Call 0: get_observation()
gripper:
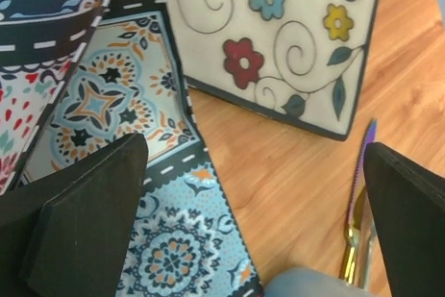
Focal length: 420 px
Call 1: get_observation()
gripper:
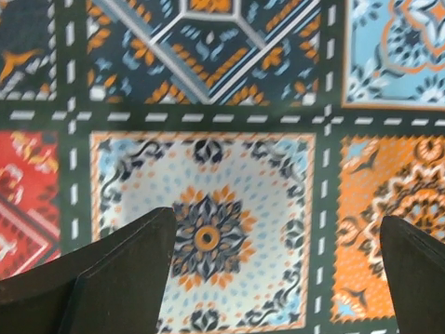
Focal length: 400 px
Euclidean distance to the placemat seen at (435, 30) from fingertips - 141 mm
